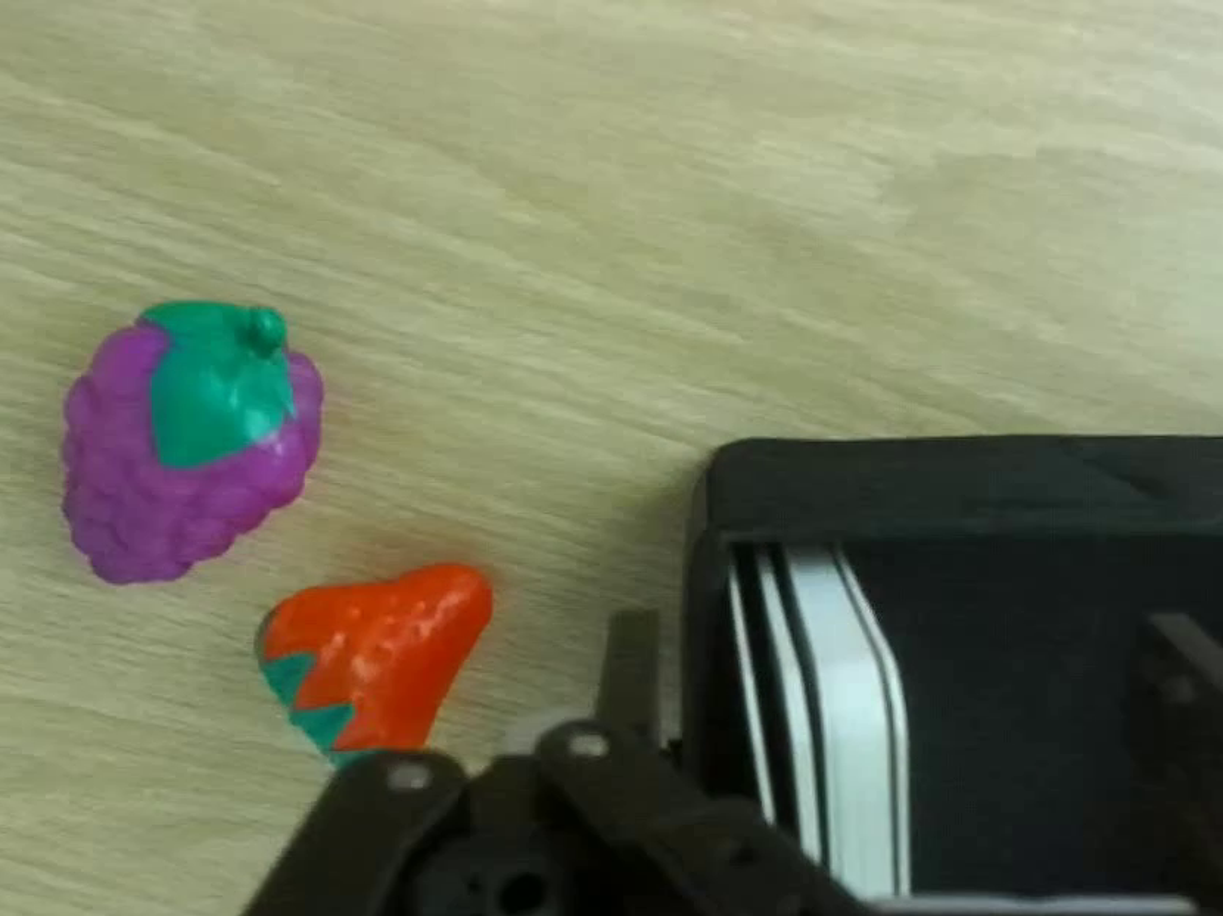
- I need the width of the purple toy berry. In mm, please.
- Approx. 44mm.
- What's the depth to the purple toy berry in mm?
- Approx. 202mm.
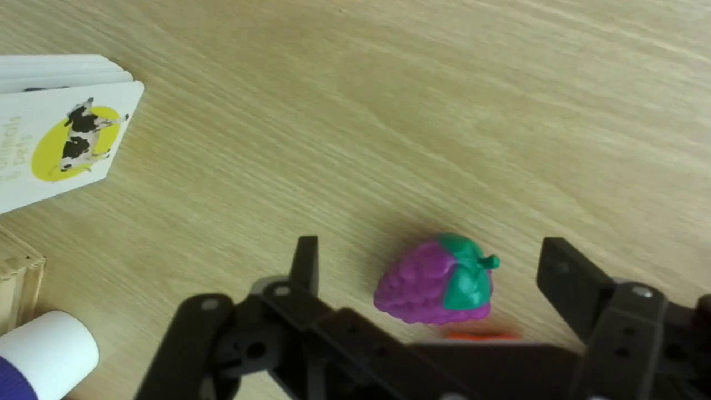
- What's the depth to the purple toy berry in mm?
- Approx. 204mm.
